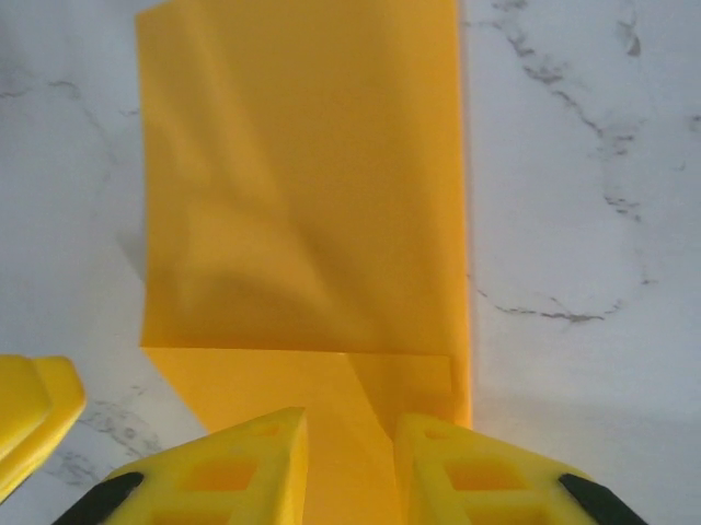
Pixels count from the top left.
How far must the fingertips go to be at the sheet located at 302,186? The gap from the gripper tips to the sheet located at 302,186 is around 2.3 inches.
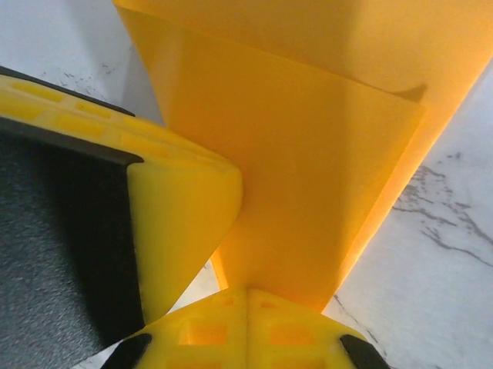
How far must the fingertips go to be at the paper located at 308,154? The gap from the gripper tips to the paper located at 308,154 is around 2.0 inches.
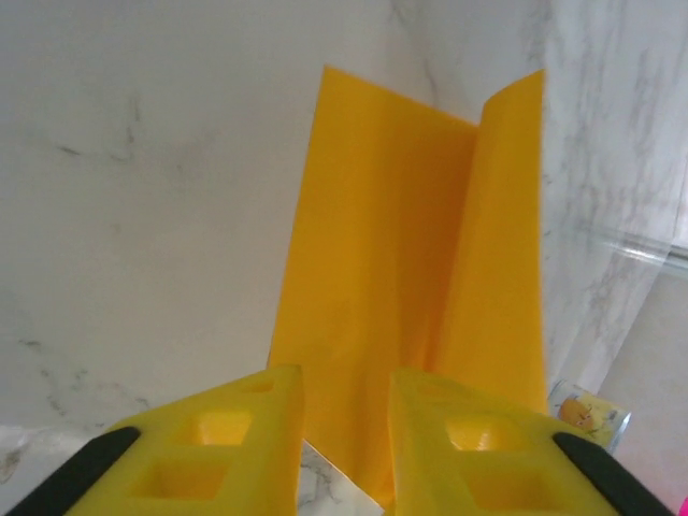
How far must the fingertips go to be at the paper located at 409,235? The gap from the gripper tips to the paper located at 409,235 is around 2.9 inches.
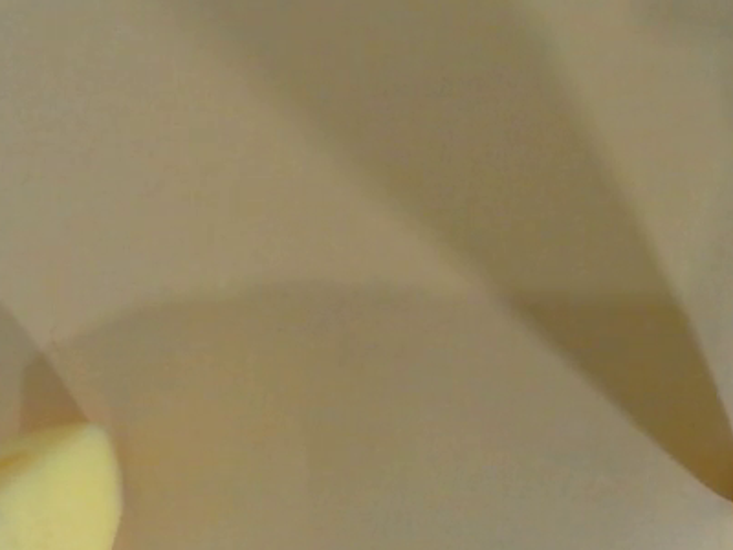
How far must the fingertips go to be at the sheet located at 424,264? The gap from the gripper tips to the sheet located at 424,264 is around 1.1 inches.
